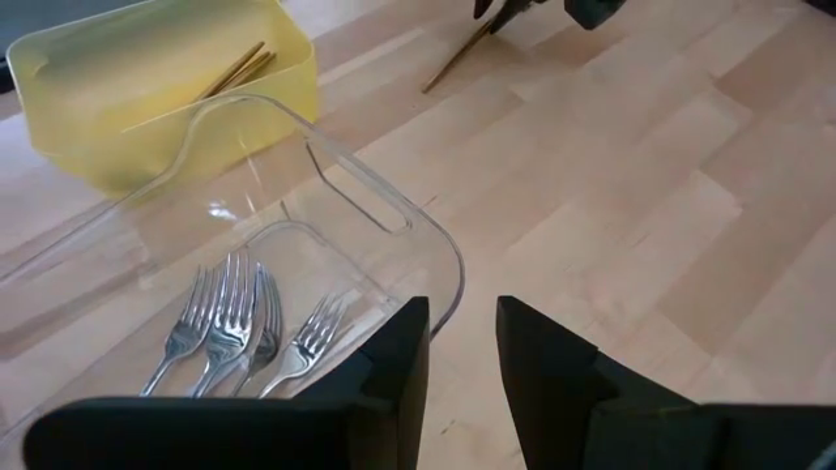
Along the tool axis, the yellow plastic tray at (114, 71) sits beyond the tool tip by 27.4 centimeters.
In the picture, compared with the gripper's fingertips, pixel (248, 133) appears higher.
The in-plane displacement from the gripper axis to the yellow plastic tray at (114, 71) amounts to 26.5 centimeters to the left and 6.8 centimeters up.
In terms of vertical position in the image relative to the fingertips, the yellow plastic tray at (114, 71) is further up.
